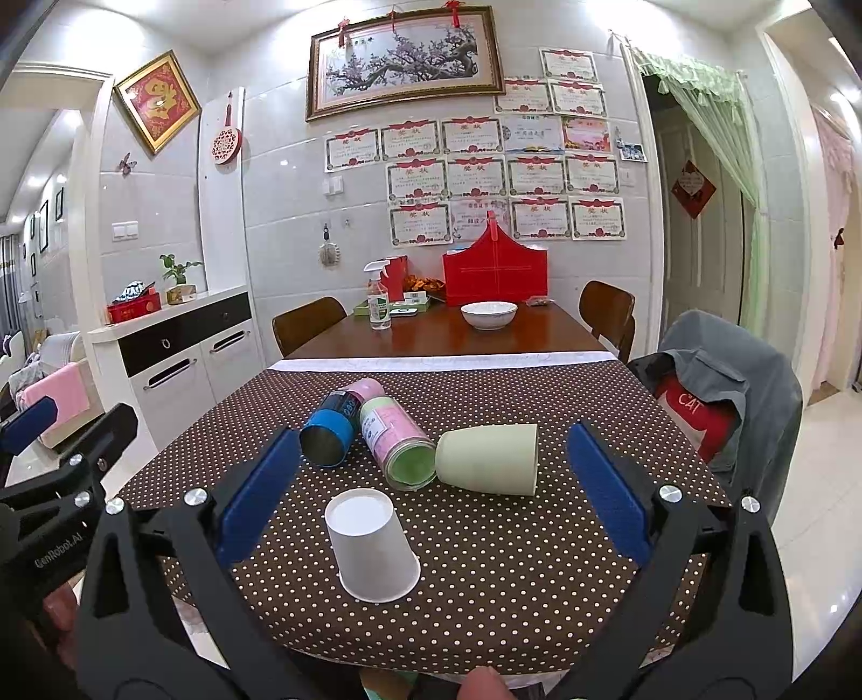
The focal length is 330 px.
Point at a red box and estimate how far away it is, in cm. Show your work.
Pixel: (496, 275)
Edges: (442, 260), (546, 255)
Size in pixels = sqrt((546 - 442)**2 + (260 - 255)**2) = 104 px
Actual size ~ 42.1 cm
Distance = focal length * actual size / size in pixels = 330 * 42.1 / 104 = 133.6 cm
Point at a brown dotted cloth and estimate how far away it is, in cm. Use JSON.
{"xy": [485, 566], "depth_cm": 24.2}
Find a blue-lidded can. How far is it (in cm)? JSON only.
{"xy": [329, 428], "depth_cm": 38.5}
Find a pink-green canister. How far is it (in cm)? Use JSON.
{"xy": [399, 445], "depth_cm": 34.2}
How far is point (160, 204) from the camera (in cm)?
122.5
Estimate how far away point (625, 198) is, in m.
1.298
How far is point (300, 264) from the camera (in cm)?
158.6
